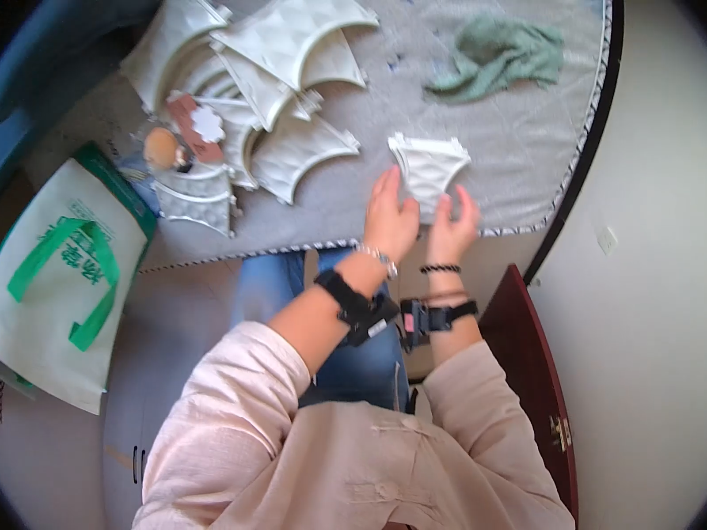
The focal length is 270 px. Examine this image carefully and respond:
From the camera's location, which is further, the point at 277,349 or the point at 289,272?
the point at 289,272

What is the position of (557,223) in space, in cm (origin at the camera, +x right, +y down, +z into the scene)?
(91.2, -19.8, 95.3)

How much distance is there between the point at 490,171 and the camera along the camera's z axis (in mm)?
375

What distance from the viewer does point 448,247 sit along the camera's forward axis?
1.162ft

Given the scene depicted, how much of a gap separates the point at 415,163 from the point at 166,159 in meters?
0.326

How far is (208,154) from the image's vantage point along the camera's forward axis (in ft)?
0.918

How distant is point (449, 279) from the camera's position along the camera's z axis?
1.144ft

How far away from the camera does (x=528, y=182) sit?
0.385 meters

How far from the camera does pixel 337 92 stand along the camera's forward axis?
280 mm

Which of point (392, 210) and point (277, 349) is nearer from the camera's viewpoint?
point (277, 349)

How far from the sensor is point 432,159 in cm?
33.3

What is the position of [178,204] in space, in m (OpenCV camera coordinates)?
(-0.275, -0.098, 0.354)

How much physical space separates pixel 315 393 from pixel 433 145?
451 mm

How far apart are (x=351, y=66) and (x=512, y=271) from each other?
125.3 centimetres

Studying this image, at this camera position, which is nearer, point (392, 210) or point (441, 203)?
point (392, 210)

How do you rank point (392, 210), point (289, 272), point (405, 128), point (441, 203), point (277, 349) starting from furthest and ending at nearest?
point (289, 272) > point (441, 203) > point (405, 128) > point (392, 210) > point (277, 349)

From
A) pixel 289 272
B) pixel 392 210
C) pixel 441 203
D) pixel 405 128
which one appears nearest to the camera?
pixel 392 210

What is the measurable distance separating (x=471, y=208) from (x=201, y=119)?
14.46 inches

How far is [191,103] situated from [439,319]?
40.4 cm

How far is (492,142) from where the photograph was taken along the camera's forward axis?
13.21 inches

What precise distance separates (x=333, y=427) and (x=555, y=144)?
499 mm

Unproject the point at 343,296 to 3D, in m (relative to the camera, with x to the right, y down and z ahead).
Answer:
(-0.010, 0.031, 0.266)

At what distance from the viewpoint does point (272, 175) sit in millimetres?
351
